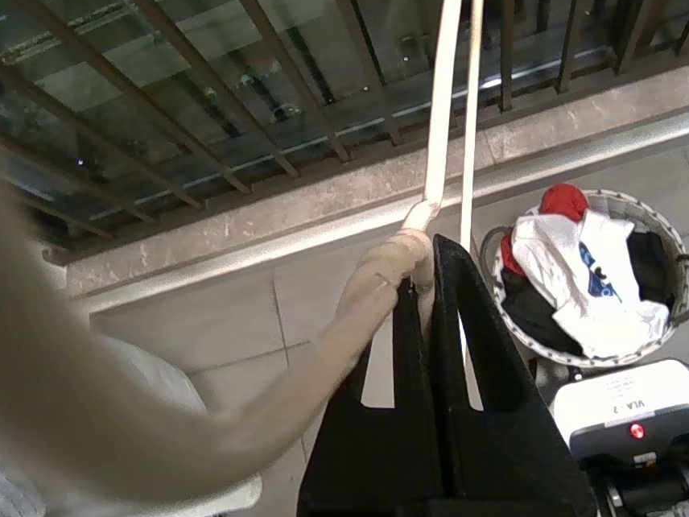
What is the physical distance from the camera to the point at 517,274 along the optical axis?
3.387ft

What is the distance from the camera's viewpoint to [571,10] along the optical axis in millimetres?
946

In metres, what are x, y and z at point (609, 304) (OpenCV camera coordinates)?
(0.478, 0.083, 0.913)

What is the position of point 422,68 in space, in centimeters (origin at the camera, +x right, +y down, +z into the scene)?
(15.8, -38.2, 105.0)

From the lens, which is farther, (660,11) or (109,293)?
(109,293)

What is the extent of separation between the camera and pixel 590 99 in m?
1.128

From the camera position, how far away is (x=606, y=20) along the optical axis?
1.011m

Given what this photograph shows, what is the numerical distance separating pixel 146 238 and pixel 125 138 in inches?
12.56

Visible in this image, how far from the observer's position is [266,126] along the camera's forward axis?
45.04 inches

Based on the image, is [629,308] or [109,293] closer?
[629,308]

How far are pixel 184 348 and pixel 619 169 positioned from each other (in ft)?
4.050

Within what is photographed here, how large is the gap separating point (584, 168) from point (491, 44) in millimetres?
424

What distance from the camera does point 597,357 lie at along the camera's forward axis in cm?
96.3

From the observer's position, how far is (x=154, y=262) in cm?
131.6

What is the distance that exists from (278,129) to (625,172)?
850mm

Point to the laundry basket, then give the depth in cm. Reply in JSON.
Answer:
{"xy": [672, 243], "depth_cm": 94.7}

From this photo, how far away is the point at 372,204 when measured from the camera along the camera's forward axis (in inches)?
48.37
